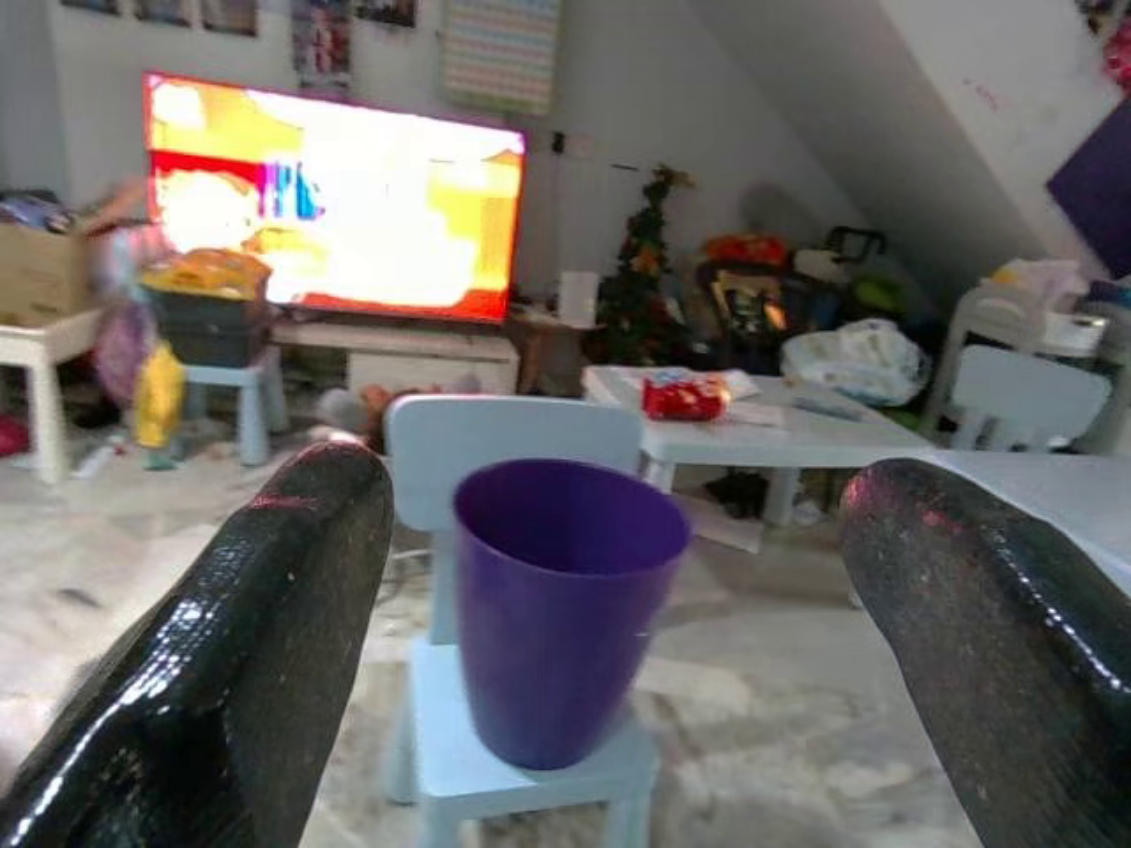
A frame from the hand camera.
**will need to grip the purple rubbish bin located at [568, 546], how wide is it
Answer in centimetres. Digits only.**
22.9

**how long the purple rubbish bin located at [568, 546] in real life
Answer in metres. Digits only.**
0.358

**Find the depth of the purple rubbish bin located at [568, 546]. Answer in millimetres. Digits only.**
943

